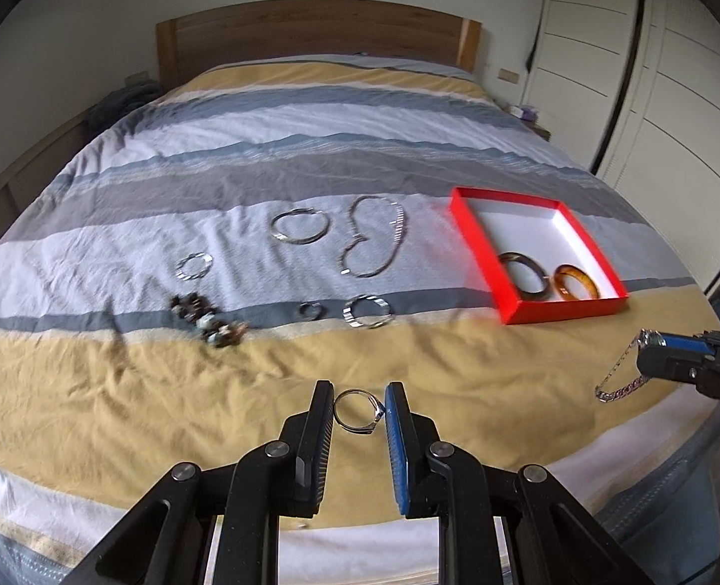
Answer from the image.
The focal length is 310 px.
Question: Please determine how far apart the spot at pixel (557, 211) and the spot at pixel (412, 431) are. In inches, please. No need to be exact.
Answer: 19 in

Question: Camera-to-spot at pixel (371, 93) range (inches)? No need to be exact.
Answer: 39 in

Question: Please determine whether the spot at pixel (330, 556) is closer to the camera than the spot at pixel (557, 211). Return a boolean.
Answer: true

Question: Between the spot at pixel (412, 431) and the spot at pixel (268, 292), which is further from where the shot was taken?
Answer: the spot at pixel (268, 292)

